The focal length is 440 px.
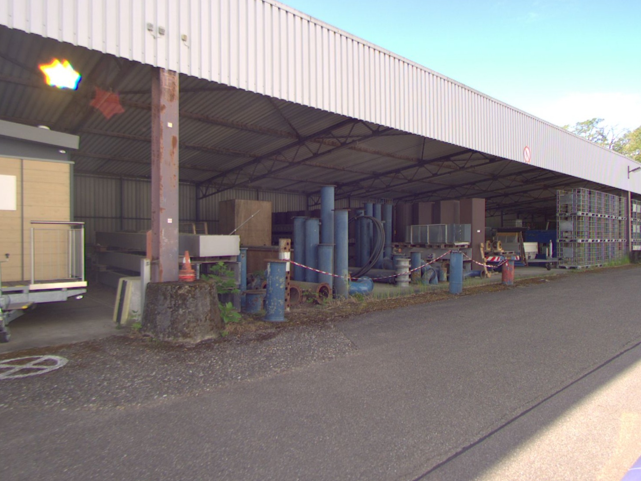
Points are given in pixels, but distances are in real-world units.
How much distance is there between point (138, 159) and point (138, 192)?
3336 millimetres

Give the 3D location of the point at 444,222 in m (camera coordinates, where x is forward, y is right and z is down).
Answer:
(16.30, 4.59, -0.64)

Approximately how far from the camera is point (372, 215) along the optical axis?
47.1 ft

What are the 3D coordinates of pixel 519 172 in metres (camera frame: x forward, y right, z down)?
(25.28, 11.35, -3.78)

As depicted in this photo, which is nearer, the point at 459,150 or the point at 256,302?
the point at 256,302

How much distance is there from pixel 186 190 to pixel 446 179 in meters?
15.8

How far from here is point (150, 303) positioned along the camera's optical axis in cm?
610

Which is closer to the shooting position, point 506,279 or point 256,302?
point 256,302

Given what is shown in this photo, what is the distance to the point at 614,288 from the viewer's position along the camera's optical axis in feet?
40.6

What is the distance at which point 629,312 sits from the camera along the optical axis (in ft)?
27.8

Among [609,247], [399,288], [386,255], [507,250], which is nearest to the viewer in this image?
[399,288]

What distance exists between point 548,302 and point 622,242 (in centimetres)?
1933

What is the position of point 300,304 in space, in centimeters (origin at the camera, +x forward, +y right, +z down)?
(876, -41, 122)

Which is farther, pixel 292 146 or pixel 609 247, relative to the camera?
pixel 609 247

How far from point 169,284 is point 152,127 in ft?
8.52

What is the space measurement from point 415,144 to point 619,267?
10617mm

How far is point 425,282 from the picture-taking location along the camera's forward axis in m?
12.3

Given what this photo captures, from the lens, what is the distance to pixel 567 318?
7.76 metres

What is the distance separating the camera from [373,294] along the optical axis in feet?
33.1

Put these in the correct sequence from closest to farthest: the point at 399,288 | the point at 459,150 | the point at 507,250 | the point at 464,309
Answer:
the point at 464,309
the point at 399,288
the point at 507,250
the point at 459,150

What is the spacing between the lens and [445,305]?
29.5ft

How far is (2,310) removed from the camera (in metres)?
5.04

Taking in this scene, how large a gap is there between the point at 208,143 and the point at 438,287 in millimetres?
9931
